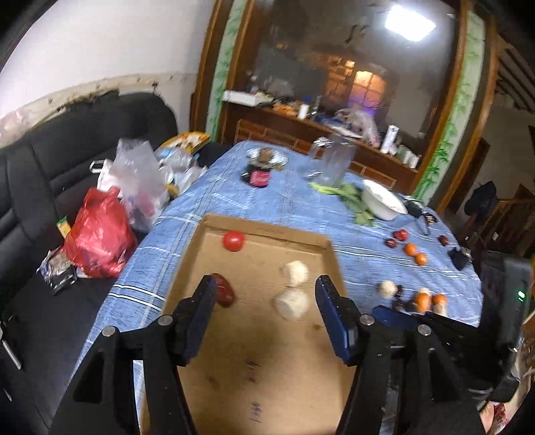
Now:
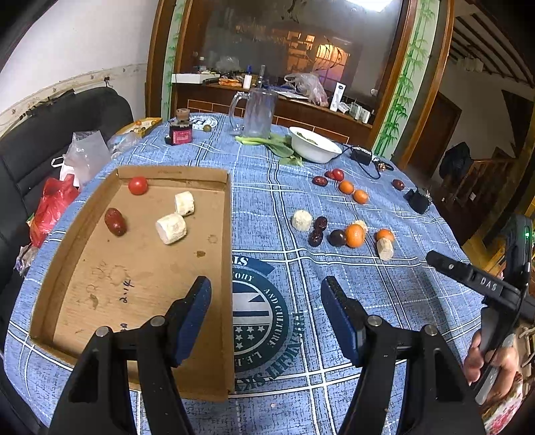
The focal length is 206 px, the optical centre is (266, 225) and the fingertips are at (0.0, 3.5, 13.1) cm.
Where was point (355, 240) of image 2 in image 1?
[424, 308]
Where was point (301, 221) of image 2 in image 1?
[387, 292]
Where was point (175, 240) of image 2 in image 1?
[300, 318]
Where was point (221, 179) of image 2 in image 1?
[322, 245]
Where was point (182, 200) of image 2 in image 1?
[297, 271]
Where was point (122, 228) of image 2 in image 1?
[232, 298]
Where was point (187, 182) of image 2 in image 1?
[287, 242]
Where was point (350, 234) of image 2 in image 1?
[421, 302]
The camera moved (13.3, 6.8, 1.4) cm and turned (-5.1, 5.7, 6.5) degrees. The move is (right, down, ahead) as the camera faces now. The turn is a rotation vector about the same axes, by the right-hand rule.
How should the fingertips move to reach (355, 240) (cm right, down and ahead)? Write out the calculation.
Match in image 1: (424, 308)
Lens distortion: too large to triangulate
Estimated depth ≈ 28.8 cm
Right of the camera ≈ 13.3 cm
Down from the camera ≈ 2.3 cm
From the fingertips = (right, down, depth) - fingertips = (13.3, 2.3, 28.8) - (0.0, 3.5, 13.1) = (13.3, -1.2, 15.7) cm
Is that point where the fingertips would close? no
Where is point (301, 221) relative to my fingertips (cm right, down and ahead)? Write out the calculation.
Match in image 1: (387, 292)
Lens distortion: too large to triangulate
Estimated depth ≈ 29.8 cm
Right of the camera = (x - centre x) * depth / focal length = (301 - 266) * 29.8 / 206 = 5.1 cm
Down from the camera = (y - centre y) * depth / focal length = (221 - 225) * 29.8 / 206 = -0.6 cm
From the fingertips = (right, down, depth) - fingertips = (5.1, -0.6, 29.8) - (0.0, 3.5, 13.1) = (5.1, -4.1, 16.7) cm
Is that point where the fingertips would close? no
